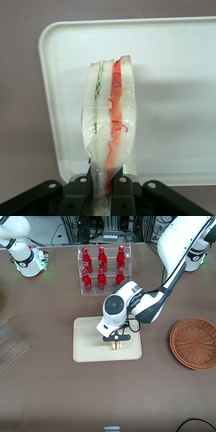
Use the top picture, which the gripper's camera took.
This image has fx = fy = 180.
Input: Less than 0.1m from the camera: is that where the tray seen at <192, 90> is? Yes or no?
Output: No
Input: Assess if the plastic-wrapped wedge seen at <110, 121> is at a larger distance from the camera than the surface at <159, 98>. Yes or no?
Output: No
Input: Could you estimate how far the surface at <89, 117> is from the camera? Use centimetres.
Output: 14.1
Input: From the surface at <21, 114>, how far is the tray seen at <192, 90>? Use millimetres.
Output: 272
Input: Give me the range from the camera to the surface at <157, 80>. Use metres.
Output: 0.255
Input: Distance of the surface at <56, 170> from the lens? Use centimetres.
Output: 31.9
